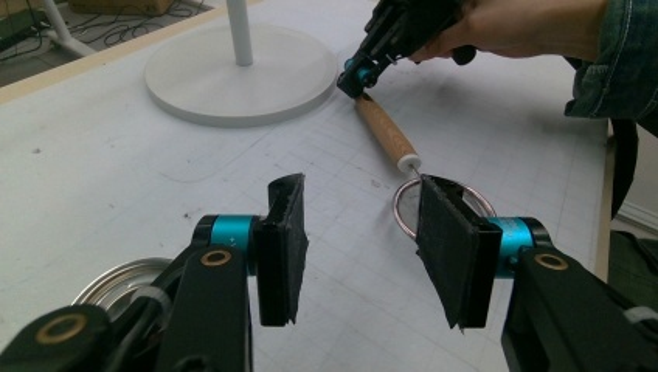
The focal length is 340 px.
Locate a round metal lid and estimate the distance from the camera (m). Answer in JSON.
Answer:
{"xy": [123, 282], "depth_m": 0.193}

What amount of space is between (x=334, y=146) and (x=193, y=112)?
0.441 ft

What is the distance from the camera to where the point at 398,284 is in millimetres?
217

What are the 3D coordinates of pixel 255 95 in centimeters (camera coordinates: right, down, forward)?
(-7.4, -9.0, 33.5)

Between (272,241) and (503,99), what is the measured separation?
1.262ft

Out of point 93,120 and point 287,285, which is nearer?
point 287,285

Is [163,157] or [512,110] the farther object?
[512,110]

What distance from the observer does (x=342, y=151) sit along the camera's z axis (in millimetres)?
301

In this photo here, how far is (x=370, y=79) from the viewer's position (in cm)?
31.7

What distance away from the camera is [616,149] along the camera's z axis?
33.6cm

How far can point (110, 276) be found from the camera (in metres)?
0.193

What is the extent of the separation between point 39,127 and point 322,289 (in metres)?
0.295

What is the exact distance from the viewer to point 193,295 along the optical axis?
0.057 metres

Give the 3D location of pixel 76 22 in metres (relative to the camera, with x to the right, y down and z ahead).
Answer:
(-1.366, -0.886, 1.807)

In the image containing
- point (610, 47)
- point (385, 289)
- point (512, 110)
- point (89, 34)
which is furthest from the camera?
point (89, 34)

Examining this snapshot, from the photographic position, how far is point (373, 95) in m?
0.367

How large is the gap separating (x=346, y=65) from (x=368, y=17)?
232 millimetres

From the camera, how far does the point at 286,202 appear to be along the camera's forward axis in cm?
8.8
